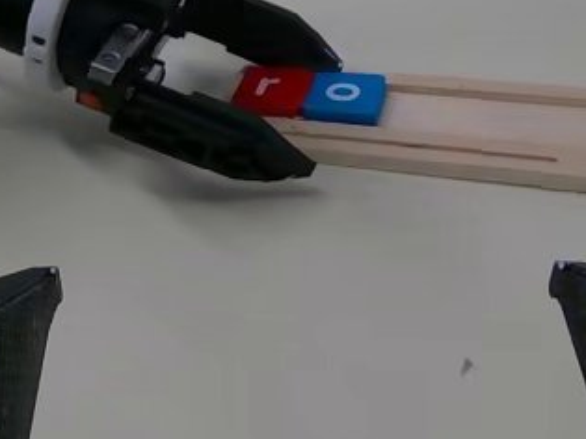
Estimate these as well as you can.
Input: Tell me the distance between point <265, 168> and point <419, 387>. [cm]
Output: 10.2 cm
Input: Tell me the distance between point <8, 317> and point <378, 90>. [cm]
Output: 25.6 cm
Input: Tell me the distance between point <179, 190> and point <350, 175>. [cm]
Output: 6.7 cm
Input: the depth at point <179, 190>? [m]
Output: 0.288 m
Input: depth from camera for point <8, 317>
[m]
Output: 0.081 m
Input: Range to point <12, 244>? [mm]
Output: 272 mm
